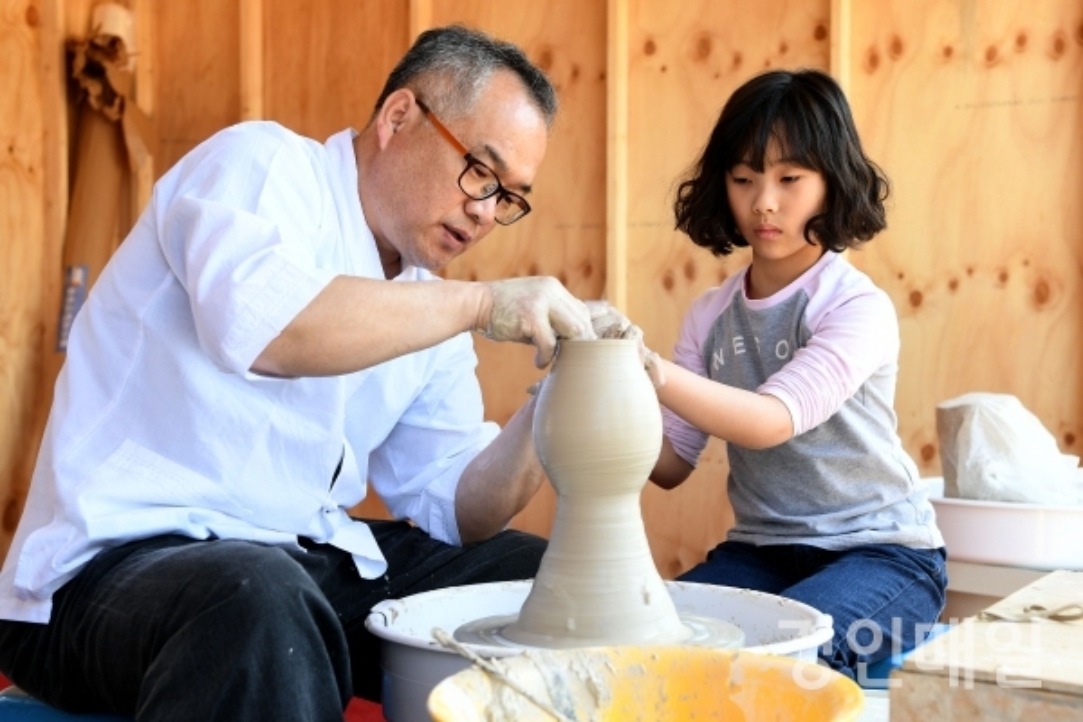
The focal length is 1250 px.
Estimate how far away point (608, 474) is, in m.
1.594
